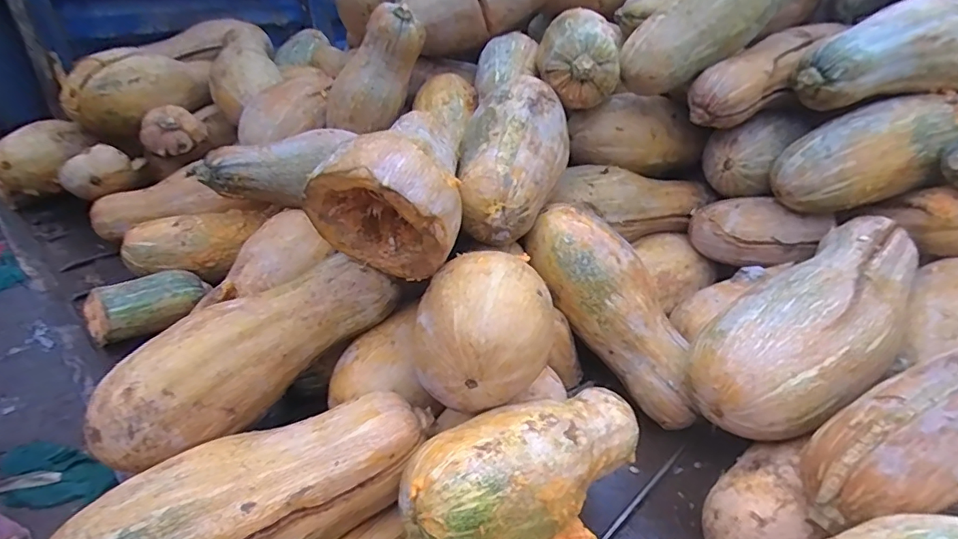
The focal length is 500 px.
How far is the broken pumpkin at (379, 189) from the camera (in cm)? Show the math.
Edge pixels: (428, 79), (428, 277)
True size ≈ 21.7 cm
Size in pixels = 277 − 79 = 198 px
Distance from the camera = focal length × true size / size in pixels = 500 × 21.7 / 198 = 54.8 cm
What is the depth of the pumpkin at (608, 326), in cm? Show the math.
Edge pixels: (548, 206), (689, 426)
True size ≈ 32.8 cm
Size in pixels = √((689 − 548)² + (426 − 206)²) = 261 px
Distance from the camera = focal length × true size / size in pixels = 500 × 32.8 / 261 = 62.8 cm
